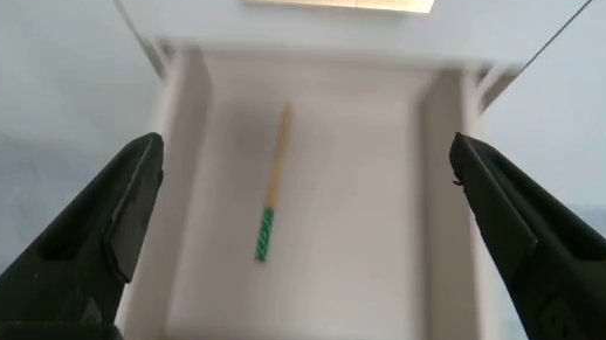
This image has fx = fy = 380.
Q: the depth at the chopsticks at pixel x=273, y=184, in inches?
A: About 22.2 inches from the camera.
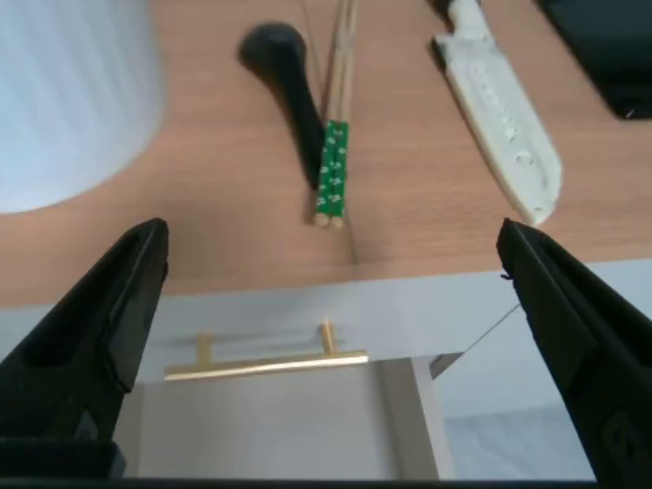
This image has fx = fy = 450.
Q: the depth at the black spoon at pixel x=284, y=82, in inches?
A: About 10.9 inches from the camera.
